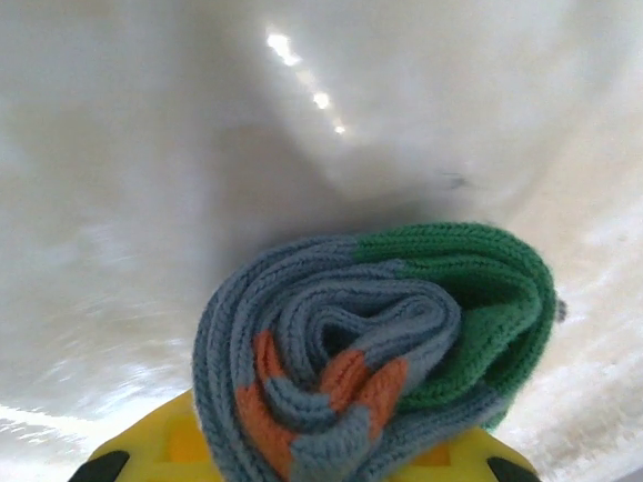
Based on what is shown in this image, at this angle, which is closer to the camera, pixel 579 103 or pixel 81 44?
pixel 81 44

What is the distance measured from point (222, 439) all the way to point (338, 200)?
1.67 inches

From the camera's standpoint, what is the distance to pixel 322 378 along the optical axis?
6.5 cm

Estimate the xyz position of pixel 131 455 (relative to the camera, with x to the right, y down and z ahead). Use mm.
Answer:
(-27, 31, 61)

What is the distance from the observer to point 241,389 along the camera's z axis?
0.06 meters

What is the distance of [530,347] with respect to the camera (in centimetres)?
7.3

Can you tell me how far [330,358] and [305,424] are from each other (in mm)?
12

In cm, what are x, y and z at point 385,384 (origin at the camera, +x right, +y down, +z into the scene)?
(0.9, 2.1, 6.4)

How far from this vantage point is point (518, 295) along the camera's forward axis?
73 mm

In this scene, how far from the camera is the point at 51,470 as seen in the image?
0.345 feet

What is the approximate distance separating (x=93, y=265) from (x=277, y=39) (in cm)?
4.5

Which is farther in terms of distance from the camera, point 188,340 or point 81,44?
point 188,340

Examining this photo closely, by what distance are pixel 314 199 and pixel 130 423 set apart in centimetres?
7.4

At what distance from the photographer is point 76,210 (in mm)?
61

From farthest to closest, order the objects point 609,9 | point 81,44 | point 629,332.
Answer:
point 629,332 > point 609,9 > point 81,44

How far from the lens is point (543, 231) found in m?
0.11

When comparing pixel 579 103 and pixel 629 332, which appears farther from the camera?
pixel 629 332

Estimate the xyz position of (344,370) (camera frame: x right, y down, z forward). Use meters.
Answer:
(0.003, 0.019, 0.065)

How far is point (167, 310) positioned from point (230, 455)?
0.101ft

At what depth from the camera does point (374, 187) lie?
0.08 meters

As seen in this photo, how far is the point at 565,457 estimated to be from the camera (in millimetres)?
325

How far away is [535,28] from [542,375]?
0.15 metres

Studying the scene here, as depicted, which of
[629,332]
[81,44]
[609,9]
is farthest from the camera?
[629,332]
